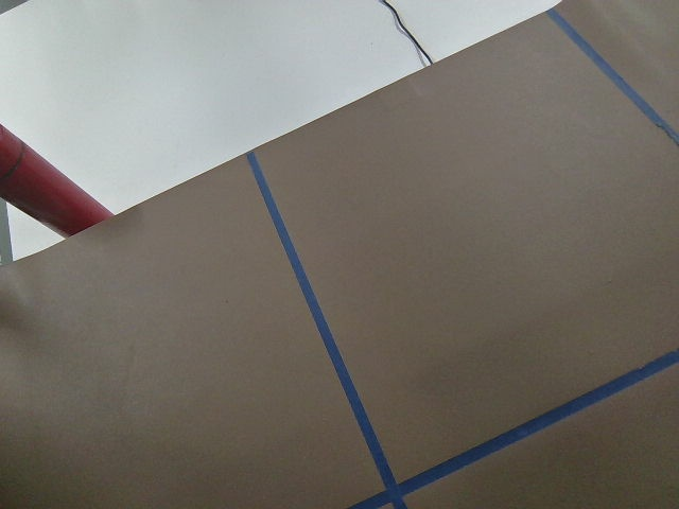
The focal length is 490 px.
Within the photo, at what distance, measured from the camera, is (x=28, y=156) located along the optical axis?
53.9 centimetres

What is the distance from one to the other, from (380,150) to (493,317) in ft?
0.738

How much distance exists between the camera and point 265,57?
798mm

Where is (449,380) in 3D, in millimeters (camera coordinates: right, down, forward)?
(98, 111, 444)

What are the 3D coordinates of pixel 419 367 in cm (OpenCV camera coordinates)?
(7.3, 10.1, 45.4)

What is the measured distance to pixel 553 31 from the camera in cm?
57.9

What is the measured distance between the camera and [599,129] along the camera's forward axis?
0.516 m

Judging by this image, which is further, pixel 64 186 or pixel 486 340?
pixel 64 186

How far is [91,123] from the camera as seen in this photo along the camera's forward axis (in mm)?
812

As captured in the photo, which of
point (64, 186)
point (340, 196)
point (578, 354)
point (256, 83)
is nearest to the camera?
point (578, 354)

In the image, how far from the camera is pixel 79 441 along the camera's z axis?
486 millimetres

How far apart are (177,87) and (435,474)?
697 millimetres

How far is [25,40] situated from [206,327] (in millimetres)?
788

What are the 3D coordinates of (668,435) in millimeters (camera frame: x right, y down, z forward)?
(265, 143, 395)

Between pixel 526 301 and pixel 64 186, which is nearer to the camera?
pixel 526 301

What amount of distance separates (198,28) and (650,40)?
2.247 ft

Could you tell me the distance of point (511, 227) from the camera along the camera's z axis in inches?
19.35

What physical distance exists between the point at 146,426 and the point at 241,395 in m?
0.098

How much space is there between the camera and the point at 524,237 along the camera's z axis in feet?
1.591

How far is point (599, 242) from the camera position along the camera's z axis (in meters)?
0.469

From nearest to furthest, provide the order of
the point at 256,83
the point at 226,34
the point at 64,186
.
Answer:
the point at 64,186
the point at 256,83
the point at 226,34

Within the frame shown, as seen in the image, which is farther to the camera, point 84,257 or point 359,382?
point 84,257

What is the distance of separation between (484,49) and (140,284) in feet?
1.582
